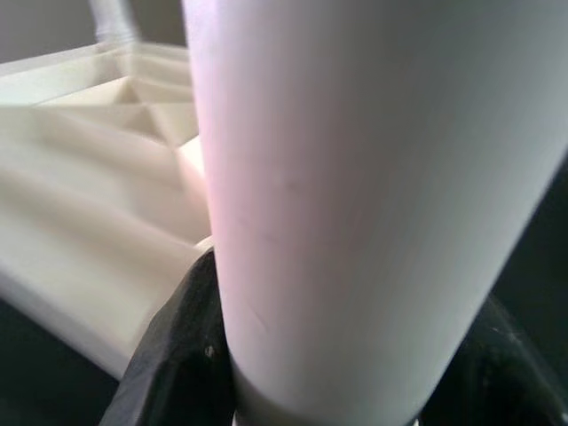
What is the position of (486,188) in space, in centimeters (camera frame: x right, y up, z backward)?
(2.5, 0.2, -4.4)

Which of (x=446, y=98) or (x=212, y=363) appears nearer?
(x=446, y=98)

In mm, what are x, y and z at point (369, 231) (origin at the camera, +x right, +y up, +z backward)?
(11, -3, -46)

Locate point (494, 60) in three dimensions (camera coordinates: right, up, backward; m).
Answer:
(0.021, 0.015, -0.036)

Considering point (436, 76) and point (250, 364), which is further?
point (250, 364)

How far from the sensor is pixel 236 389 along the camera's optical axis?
64mm

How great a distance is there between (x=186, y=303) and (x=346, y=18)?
50 mm

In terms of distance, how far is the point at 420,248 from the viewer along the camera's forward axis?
48mm

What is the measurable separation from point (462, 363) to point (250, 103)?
0.170 ft

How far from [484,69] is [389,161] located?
0.043 feet

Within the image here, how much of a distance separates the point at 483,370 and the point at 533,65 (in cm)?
4.5

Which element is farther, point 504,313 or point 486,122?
point 504,313

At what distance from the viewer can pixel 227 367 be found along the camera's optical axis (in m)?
0.062

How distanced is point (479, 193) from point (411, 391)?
0.107ft

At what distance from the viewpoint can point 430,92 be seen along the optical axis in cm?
3.8

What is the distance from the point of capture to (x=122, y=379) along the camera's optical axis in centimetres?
5.7

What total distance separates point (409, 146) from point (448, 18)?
0.013 metres

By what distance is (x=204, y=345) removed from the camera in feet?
0.189

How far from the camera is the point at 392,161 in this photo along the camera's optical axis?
0.041 meters

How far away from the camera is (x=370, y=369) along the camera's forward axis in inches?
2.04

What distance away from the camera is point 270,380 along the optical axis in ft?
0.184
